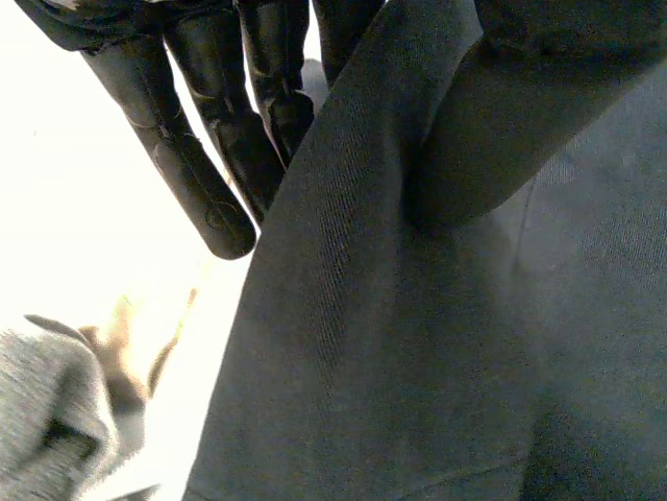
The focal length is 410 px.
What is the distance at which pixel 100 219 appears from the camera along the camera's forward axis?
0.354m

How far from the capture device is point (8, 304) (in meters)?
0.307

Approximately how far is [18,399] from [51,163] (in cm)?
42.7

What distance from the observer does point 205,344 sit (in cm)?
27.8

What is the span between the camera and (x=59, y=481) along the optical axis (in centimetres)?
20.7

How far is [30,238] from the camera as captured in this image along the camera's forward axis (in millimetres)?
352

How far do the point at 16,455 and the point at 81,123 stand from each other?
1.467 feet

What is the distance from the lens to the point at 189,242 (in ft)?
1.088

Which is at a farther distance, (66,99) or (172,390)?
(66,99)

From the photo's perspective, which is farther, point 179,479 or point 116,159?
point 116,159

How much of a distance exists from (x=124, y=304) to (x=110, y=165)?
13.19 inches

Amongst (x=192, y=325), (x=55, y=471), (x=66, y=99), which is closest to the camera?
(x=55, y=471)

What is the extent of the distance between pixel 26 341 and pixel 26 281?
17.5 centimetres

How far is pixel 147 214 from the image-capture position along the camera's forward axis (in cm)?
34.9

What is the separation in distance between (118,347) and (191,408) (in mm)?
71

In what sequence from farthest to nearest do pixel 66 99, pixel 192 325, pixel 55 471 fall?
pixel 66 99 → pixel 192 325 → pixel 55 471

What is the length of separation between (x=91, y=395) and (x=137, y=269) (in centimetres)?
12.0

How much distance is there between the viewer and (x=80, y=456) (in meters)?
0.220

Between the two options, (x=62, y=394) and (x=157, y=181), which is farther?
(x=157, y=181)

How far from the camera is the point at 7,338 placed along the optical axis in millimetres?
184

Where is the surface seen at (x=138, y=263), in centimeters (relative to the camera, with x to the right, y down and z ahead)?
(-15.6, 0.8, 32.3)

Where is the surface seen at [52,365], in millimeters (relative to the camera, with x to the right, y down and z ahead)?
(-137, 54, 197)

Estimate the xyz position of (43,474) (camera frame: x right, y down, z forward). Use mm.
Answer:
(-146, 110, 203)
